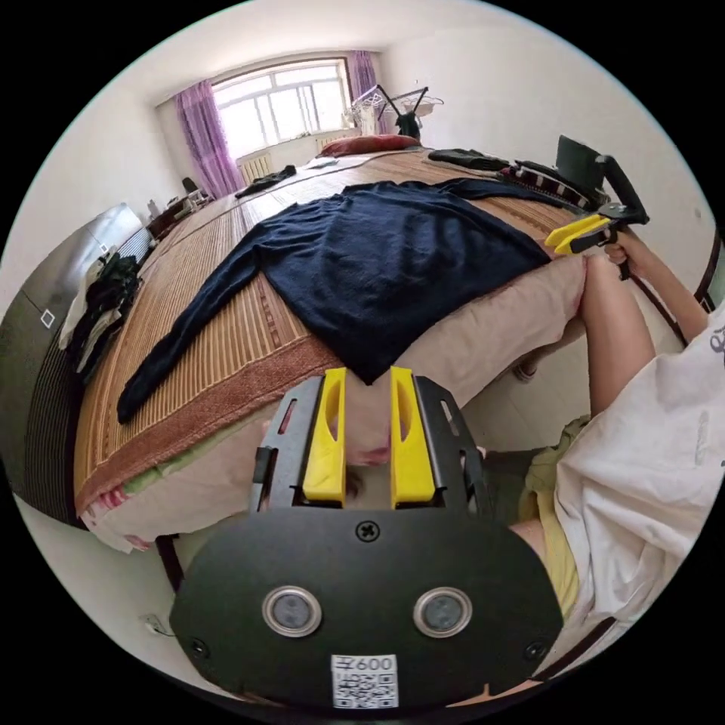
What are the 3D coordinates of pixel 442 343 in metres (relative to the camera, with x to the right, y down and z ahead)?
(0.109, -0.035, 0.284)

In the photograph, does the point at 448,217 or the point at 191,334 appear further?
the point at 448,217

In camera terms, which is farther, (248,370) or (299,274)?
(299,274)

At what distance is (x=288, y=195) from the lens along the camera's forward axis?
2.375ft

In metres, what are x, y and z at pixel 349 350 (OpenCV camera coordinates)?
(-0.019, -0.023, 0.266)

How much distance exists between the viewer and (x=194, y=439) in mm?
228

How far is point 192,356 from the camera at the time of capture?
30.9cm

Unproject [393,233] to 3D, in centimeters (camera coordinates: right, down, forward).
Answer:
(6.2, -28.7, 39.9)

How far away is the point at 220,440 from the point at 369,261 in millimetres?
367

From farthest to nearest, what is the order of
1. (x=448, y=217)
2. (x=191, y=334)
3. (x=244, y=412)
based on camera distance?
1. (x=448, y=217)
2. (x=191, y=334)
3. (x=244, y=412)

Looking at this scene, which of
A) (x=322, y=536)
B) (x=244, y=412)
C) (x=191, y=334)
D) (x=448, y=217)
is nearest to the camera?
(x=322, y=536)

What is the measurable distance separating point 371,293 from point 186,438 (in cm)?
34.8

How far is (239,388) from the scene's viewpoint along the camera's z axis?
0.845ft

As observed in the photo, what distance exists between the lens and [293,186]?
82.6 cm

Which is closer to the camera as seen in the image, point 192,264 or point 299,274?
point 299,274

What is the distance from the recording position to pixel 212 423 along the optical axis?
0.774 feet

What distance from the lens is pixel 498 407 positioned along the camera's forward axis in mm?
853

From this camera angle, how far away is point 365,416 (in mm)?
272

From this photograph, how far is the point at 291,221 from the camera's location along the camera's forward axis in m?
0.518

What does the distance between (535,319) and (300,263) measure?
1.562 ft

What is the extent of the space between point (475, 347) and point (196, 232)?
1360 millimetres

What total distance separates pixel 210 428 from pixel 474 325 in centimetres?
40.4

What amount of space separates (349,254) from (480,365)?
0.308 m
